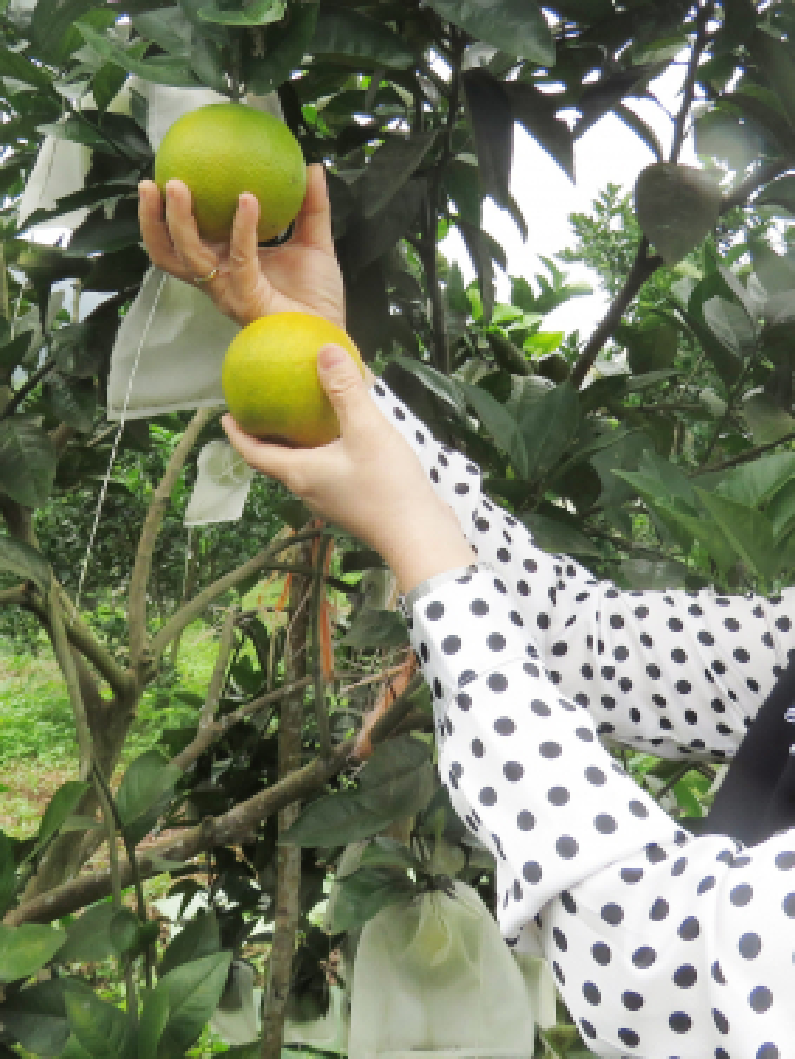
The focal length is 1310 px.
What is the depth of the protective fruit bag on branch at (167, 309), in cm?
97.4
